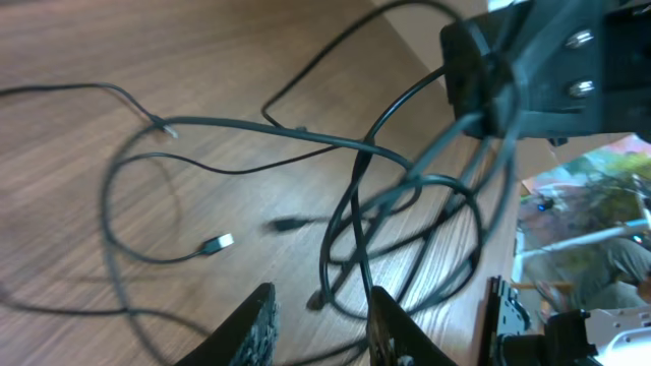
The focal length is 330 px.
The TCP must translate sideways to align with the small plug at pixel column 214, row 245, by 11.7 centimeters to the left.
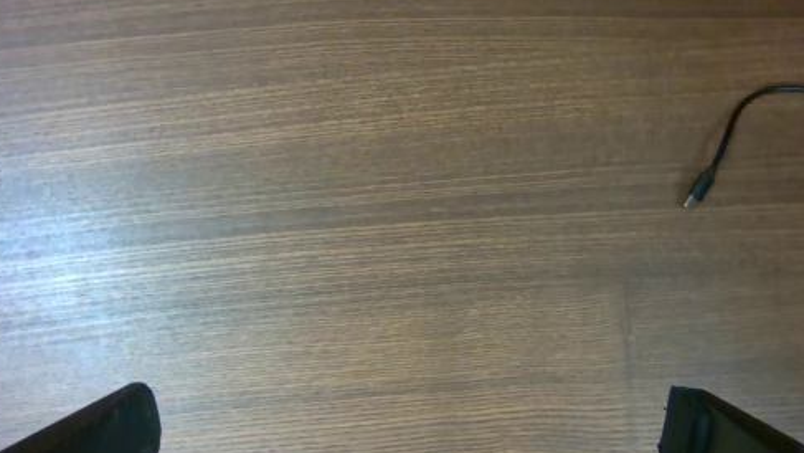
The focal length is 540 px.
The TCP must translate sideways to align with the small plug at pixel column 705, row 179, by 17.2 centimeters to the right.
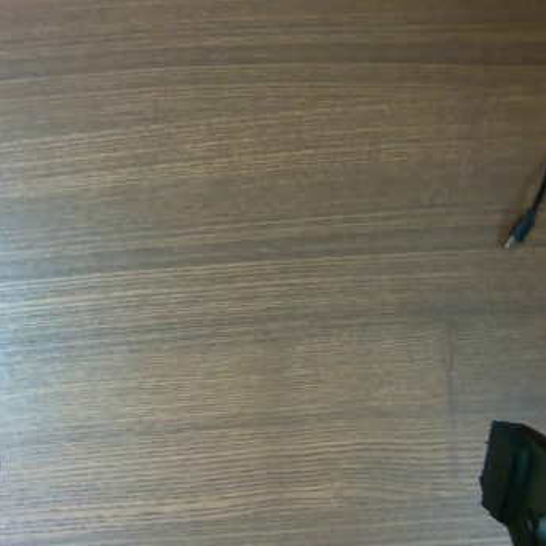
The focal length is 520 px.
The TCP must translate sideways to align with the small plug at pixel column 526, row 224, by 17.2 centimeters to the right.
